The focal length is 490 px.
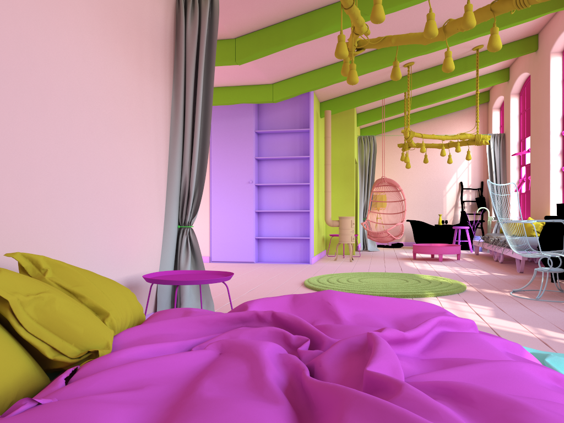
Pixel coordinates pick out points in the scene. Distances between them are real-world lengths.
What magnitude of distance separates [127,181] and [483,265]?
6736mm

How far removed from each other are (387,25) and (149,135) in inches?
168

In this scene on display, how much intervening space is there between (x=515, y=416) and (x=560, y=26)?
843cm

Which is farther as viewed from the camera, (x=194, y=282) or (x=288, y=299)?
(x=194, y=282)

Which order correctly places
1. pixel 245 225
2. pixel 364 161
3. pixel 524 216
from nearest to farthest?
pixel 245 225 → pixel 524 216 → pixel 364 161

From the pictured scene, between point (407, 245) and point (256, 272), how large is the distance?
7.25 m

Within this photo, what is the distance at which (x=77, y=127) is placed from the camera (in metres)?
2.80

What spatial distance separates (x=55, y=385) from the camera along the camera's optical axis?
1.35m

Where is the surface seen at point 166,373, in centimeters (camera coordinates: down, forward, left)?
(46, 144, 34)

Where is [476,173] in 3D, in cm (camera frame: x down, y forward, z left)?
(-116, 1303, -520)

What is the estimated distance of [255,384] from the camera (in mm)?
1316

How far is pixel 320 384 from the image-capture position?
1.19m

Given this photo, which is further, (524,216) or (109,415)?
(524,216)

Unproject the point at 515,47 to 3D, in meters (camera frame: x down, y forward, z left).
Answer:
(-3.10, 8.90, -4.26)

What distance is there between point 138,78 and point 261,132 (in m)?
5.28

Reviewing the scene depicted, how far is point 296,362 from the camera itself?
4.83ft

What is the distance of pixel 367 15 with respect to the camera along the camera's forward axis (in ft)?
17.9

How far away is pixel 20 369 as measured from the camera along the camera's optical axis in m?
1.50

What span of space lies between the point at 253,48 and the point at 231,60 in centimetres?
30

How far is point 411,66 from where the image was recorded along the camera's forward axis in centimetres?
862

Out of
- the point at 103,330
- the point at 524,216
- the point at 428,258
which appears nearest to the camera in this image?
the point at 103,330

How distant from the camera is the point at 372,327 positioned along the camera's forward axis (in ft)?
6.26

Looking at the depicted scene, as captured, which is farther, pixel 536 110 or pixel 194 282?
pixel 536 110
